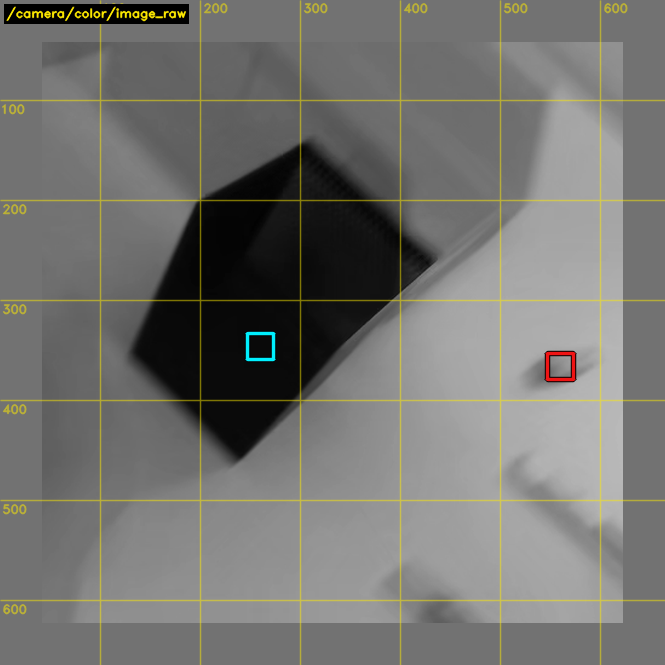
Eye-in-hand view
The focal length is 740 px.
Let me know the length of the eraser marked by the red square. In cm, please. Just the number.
4.0

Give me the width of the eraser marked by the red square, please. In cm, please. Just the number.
1.8

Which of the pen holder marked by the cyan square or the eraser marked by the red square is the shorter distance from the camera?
pen holder

